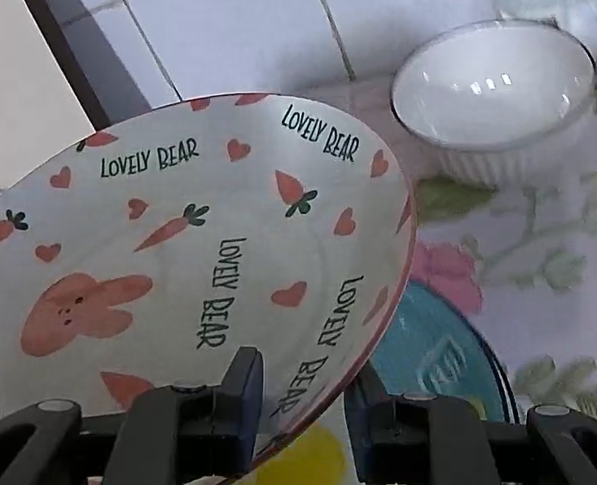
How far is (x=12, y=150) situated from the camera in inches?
19.80

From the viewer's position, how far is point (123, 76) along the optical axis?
0.499m

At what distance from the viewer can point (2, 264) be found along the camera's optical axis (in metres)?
0.219

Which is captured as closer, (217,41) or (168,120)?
(168,120)

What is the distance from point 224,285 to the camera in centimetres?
19.8

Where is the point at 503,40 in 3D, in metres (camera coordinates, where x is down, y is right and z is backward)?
(-0.125, 0.127, -0.345)

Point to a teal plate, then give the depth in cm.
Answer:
(439, 359), 24.7 cm

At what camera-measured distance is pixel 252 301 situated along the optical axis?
189mm

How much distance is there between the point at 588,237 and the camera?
29.4 cm

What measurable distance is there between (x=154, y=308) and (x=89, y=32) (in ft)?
1.168

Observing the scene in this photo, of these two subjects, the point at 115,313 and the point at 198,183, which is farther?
the point at 198,183

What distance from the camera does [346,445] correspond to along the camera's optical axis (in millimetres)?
249

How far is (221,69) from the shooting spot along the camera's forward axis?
0.482m

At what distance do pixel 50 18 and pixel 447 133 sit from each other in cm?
31.0

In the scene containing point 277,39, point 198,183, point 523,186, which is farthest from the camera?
point 277,39

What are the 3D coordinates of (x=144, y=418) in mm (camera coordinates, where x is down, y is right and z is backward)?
(26, -23, -86)

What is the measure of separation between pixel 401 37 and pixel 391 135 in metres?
0.088

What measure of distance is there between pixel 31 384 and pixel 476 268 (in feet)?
0.737
